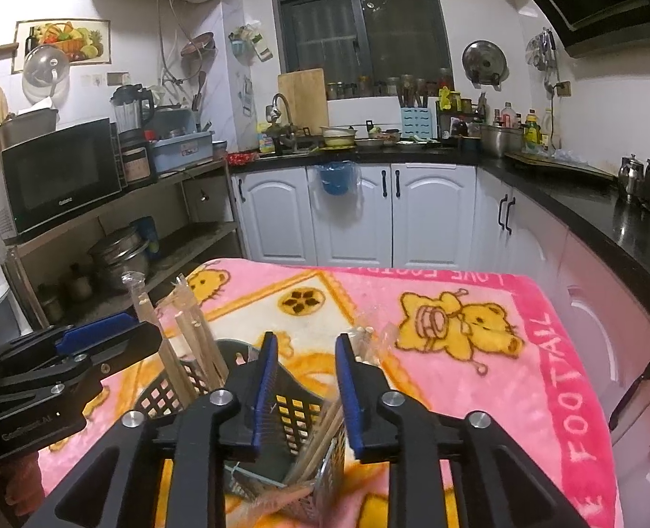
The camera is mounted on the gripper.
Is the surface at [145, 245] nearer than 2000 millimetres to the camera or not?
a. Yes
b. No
a
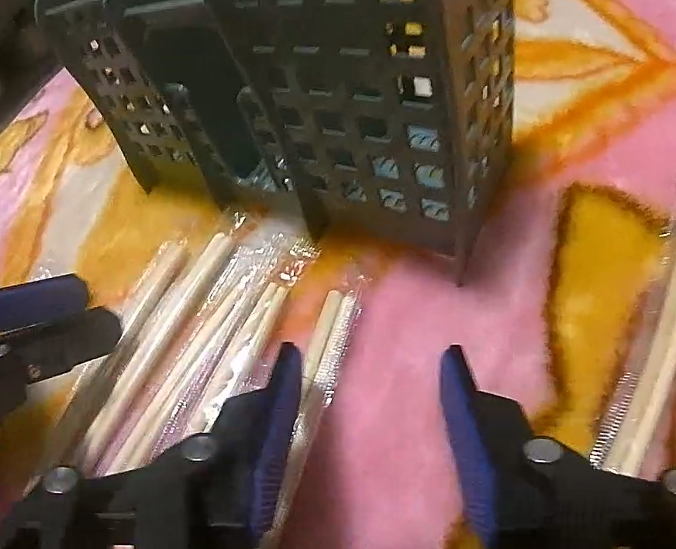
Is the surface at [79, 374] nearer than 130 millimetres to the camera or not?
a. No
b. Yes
a
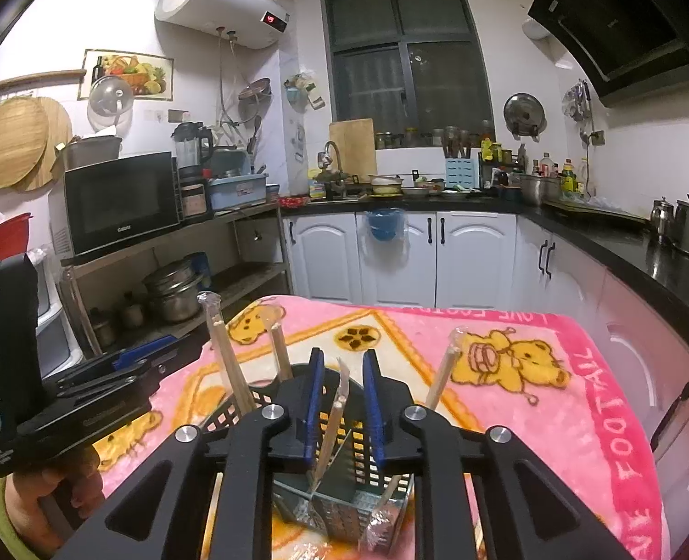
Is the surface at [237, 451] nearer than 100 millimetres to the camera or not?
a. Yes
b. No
a
